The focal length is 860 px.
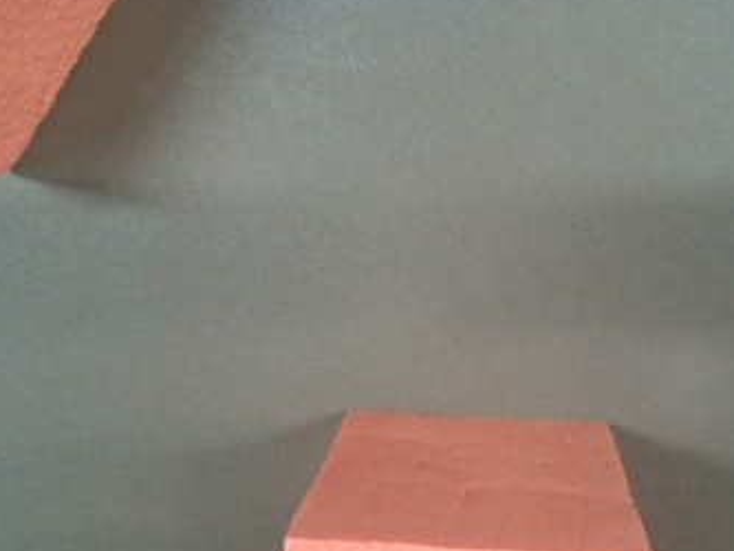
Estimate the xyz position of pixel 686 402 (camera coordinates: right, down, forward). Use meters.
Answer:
(0.071, 0.028, 0.180)

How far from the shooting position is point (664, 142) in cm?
17.3

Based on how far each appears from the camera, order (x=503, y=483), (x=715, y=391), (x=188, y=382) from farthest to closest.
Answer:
(x=188, y=382), (x=715, y=391), (x=503, y=483)

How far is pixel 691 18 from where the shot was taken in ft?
0.552

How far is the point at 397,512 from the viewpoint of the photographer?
143mm

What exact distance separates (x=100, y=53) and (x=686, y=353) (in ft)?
0.453

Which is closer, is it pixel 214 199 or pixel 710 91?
pixel 710 91

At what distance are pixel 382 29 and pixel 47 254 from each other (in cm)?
8.8

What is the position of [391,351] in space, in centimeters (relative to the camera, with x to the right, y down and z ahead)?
(0.6, 1.7, 19.1)

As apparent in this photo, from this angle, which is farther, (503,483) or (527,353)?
(527,353)

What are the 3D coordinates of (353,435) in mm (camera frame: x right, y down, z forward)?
(-3, 34, 180)

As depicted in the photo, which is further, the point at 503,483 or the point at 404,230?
the point at 404,230

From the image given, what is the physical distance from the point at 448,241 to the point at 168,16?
0.072m

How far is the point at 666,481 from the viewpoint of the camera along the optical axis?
18.4cm

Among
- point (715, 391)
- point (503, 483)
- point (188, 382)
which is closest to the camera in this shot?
point (503, 483)

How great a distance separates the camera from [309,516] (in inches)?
5.58

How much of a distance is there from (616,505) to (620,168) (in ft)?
0.232

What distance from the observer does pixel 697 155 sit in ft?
0.565

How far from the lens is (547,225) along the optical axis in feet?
0.590

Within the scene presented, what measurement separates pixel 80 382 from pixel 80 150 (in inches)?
2.04

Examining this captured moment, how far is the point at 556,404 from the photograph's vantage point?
7.31 inches

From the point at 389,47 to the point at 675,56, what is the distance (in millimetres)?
58

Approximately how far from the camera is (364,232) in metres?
0.187
